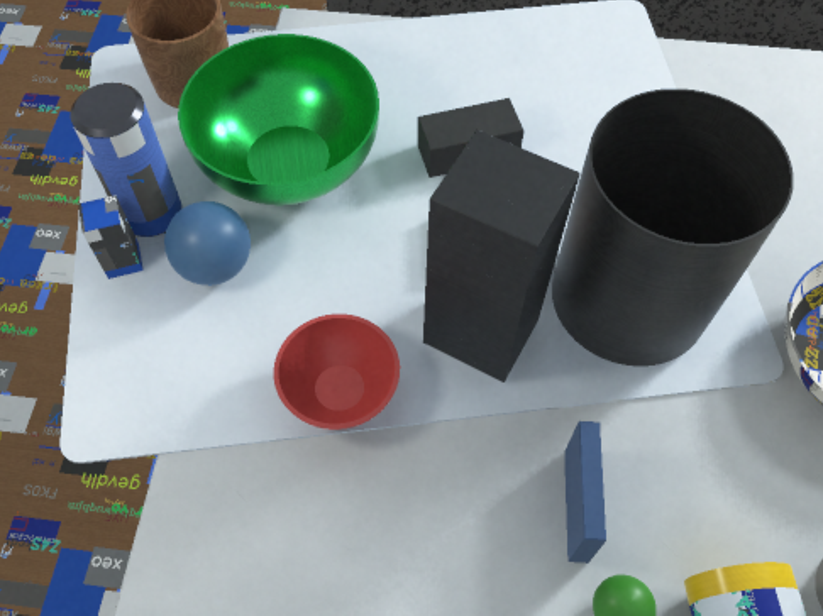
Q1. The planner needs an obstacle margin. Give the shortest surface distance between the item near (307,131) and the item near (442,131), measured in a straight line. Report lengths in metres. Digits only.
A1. 0.037

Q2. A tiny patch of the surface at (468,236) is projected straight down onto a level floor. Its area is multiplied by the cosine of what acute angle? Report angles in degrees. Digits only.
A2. 90

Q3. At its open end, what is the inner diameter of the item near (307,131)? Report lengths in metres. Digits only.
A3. 0.159

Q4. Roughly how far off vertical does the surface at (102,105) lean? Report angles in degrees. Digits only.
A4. 90

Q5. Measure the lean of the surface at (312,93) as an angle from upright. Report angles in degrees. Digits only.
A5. 46

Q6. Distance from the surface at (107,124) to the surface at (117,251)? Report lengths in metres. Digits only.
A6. 0.109

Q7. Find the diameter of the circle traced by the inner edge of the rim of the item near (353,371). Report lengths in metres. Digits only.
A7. 0.084

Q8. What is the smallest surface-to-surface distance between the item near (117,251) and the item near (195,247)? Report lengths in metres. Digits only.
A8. 0.026

